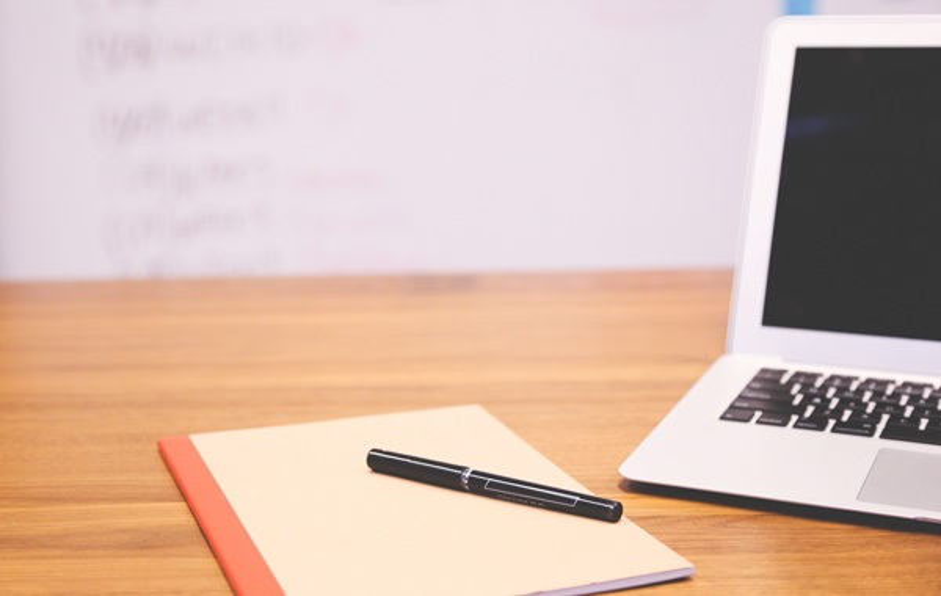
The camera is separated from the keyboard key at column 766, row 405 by 34 in.
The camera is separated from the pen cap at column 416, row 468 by 31 in.
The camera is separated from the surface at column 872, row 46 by 37 in.
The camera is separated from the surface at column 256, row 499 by 30 in.
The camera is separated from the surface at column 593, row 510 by 29 in.
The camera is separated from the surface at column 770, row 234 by 38 in.
